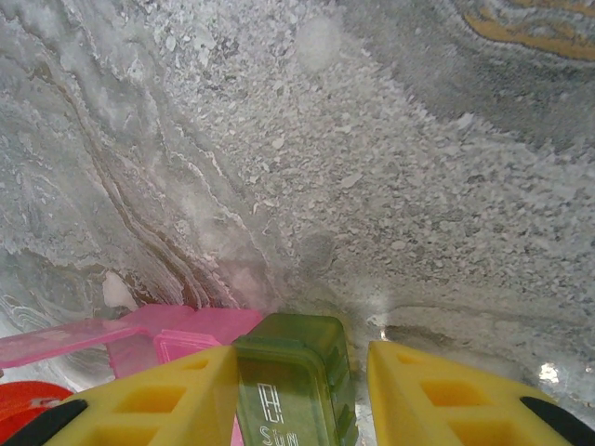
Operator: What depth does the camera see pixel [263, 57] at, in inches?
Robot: approx. 3.8 in
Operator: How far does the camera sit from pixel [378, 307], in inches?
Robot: approx. 3.9 in
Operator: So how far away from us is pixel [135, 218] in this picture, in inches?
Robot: approx. 5.3 in
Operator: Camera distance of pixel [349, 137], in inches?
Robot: approx. 3.6 in
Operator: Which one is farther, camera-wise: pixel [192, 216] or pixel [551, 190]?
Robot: pixel [192, 216]
